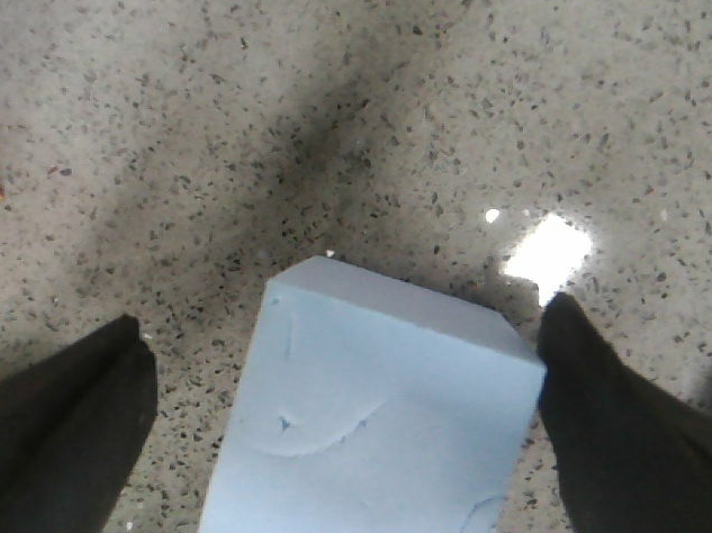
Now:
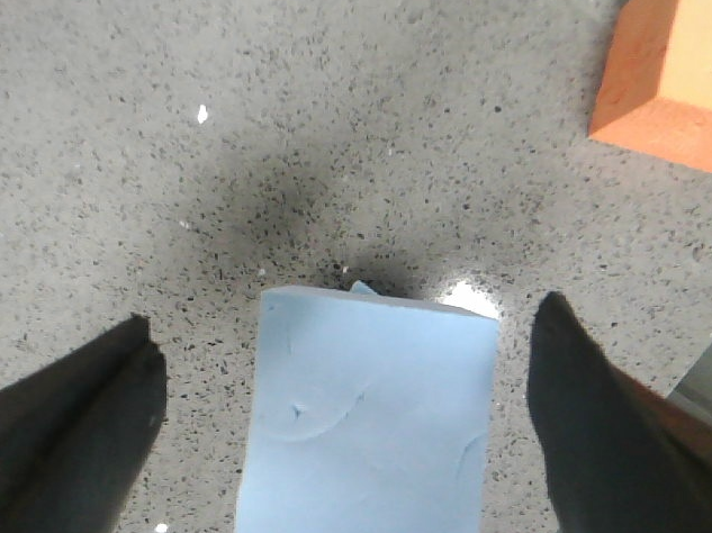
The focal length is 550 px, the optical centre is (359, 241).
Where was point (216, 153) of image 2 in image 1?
[573, 96]
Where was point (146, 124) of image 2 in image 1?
[458, 62]
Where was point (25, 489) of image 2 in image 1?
on the gripper
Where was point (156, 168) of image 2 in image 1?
[481, 130]
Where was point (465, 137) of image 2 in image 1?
out of view
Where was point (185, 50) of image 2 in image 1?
out of view
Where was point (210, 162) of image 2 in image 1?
[565, 112]
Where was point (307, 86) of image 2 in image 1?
out of view
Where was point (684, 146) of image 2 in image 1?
out of view
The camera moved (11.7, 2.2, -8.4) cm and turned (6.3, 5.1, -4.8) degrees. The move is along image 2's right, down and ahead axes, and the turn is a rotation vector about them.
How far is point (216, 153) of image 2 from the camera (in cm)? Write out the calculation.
Same point in image 1: (573, 96)
Lens distortion: small
Without the rotation = (573, 96) rotated by (-6.3, -5.1, 4.8) degrees = (523, 178)
Disparity in x = 523 − 216 = 307 px
Pixels from centre = 523 − 359 = 164 px
Depth = (focal length × move right − pixels from centre × move ahead) ÷ disparity = (550 × 11.7 − 164 × (-8.4)) ÷ 307 = (6435 − (-1377.6)) ÷ 307 = 7812.6 ÷ 307 = 25.4 cm
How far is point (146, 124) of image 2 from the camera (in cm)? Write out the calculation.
Same point in image 1: (458, 62)
Lens distortion: small
Without the rotation = (458, 62) rotated by (-6.3, -5.1, 4.8) degrees = (418, 135)
Disparity in x = 418 − 146 = 272 px
Pixels from centre = 418 − 359 = 59 px
Depth = (focal length × move right − pixels from centre × move ahead) ÷ disparity = (550 × 11.7 − 59 × (-8.4)) ÷ 272 = (6435 − (-495.6)) ÷ 272 = 6930.6 ÷ 272 = 25.5 cm
